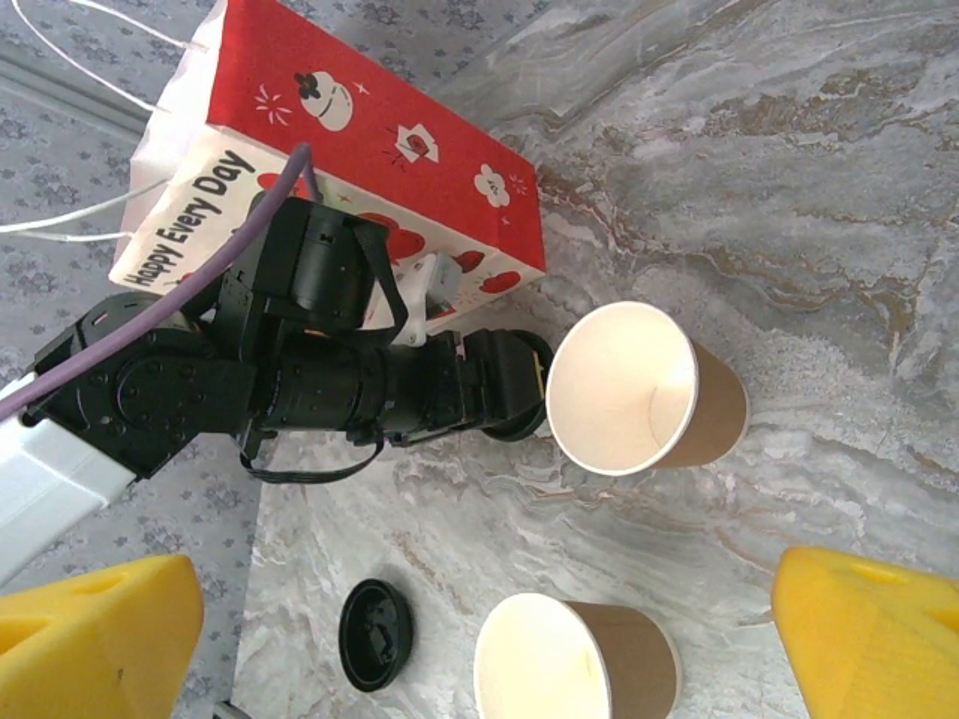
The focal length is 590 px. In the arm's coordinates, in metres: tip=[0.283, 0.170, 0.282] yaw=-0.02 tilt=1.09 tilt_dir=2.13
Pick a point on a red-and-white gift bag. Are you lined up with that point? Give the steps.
Red-and-white gift bag: pixel (264, 83)
Going straight down, the gripper lands at: (918, 586)
Offset right in the picture ≈ -0.190 m
Offset up in the picture ≈ 0.273 m
Picture right, in the arm's axes = (cos(yaw), sin(yaw)) = (cos(-0.02), sin(-0.02)) = (1.000, -0.020)
Picture up, in the arm's axes = (-sin(yaw), cos(yaw)) = (0.020, 1.000)
Move = offset right * picture right + offset up * picture up = -0.190 * (1.000, -0.020) + 0.273 * (0.020, 1.000) = (-0.185, 0.277) m
Target = tip + move = (0.283, 0.170) + (-0.185, 0.277) = (0.098, 0.447) m
Distance to move = sqrt((-0.185)^2 + 0.277^2) = 0.333 m
Lined up (within 0.02 m)? 0.333 >= 0.02, so no
